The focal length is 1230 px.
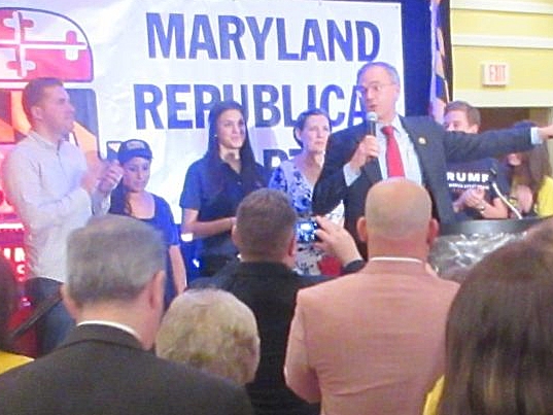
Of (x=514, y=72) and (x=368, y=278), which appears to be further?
(x=514, y=72)

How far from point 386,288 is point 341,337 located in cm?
13

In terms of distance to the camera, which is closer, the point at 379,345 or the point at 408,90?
the point at 379,345

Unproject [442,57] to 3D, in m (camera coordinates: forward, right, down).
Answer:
(6.35, 0.84, -0.77)

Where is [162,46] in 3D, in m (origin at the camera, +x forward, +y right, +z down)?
(5.42, -0.50, -0.71)

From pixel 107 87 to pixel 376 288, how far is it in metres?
2.94

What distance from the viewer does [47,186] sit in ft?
15.3

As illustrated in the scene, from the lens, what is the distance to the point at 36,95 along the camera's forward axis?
4730 millimetres

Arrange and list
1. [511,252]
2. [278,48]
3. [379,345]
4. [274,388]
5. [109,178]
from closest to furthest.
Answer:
[511,252], [379,345], [274,388], [109,178], [278,48]

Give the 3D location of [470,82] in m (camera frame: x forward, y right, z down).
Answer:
(8.12, 1.25, -0.81)

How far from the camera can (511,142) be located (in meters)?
5.07

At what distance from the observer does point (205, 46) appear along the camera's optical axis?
558cm

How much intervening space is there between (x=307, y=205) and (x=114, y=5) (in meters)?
1.20

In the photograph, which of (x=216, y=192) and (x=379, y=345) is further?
(x=216, y=192)

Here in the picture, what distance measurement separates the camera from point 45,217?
463 cm

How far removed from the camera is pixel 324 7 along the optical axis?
5.93 meters

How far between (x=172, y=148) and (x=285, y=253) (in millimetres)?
2494

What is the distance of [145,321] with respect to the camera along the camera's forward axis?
1.93 meters

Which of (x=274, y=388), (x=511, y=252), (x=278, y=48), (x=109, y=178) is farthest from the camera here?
(x=278, y=48)

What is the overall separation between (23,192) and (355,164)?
1.32 meters

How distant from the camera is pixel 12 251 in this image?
481 centimetres

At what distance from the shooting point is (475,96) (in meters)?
8.13

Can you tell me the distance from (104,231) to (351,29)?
13.8 feet
